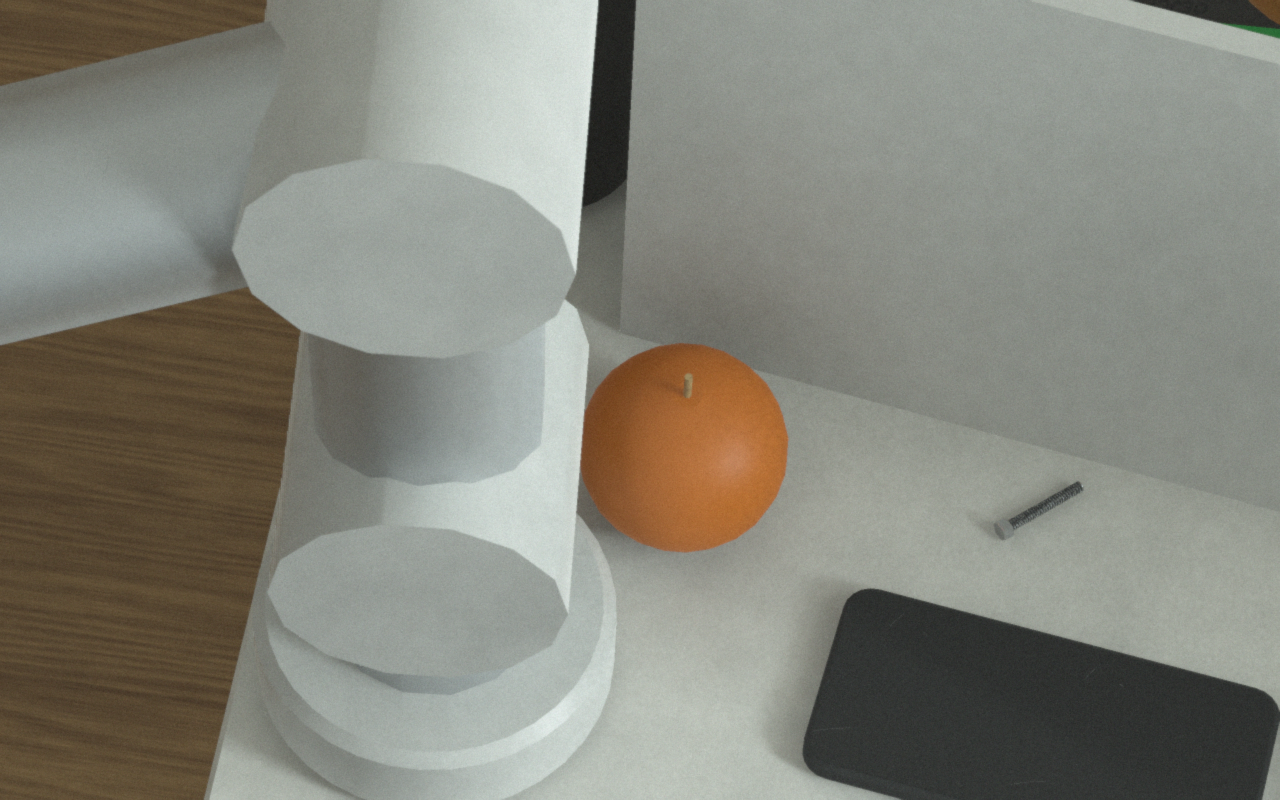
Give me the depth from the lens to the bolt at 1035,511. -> Around 1.28 m.
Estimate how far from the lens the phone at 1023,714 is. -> Around 1.23 m.
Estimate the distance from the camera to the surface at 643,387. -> Around 1.24 m.
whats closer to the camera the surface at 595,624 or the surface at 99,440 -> The surface at 595,624.
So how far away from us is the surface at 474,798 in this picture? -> Around 1.21 m.
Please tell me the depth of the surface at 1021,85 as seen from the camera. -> Around 1.15 m.
